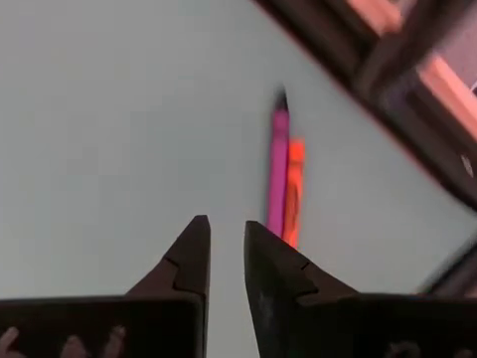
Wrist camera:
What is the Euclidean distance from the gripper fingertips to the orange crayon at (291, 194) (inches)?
3 in
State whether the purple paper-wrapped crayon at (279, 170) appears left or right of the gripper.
Right
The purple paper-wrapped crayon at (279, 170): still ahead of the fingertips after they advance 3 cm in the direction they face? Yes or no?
Yes
